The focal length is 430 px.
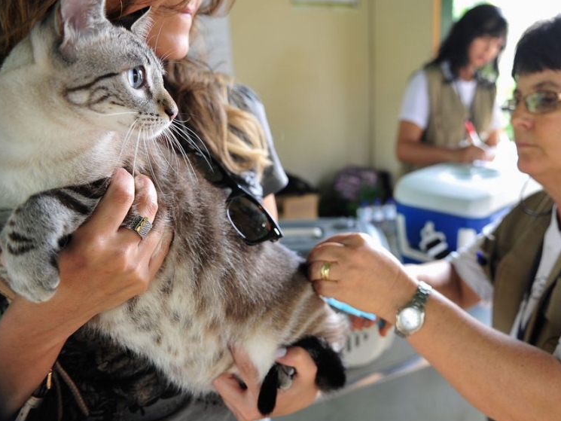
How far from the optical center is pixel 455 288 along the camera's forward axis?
1.28m

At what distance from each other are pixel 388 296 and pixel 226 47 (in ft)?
8.15

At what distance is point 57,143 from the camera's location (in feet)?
2.24

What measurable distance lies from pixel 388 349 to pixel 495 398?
1.32 m

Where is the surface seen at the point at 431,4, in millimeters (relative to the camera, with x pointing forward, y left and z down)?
(3087, -1116, -1527)

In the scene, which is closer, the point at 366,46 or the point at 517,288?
the point at 517,288

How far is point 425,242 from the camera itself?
2017mm

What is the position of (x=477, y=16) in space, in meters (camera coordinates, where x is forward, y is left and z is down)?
(2.34, -1.11, -1.09)

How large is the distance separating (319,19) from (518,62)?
2415mm

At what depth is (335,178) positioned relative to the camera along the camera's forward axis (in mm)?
3691

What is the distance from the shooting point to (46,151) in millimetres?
676

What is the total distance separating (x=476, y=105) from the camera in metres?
2.57

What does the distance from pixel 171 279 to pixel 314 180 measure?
116 inches

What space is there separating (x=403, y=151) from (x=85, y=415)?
2.19 meters

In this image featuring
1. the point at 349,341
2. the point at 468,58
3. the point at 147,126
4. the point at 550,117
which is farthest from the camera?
the point at 468,58

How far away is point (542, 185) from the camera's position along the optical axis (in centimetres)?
110

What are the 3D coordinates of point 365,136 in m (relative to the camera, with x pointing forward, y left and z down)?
(3.90, -0.78, -0.68)

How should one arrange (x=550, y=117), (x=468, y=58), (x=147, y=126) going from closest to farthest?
(x=147, y=126) < (x=550, y=117) < (x=468, y=58)

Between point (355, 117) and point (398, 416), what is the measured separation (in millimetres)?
2542

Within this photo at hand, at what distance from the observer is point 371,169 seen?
12.4 ft

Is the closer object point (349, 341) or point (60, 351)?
point (60, 351)

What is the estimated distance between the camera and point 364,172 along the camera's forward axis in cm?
361

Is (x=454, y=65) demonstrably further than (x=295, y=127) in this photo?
No
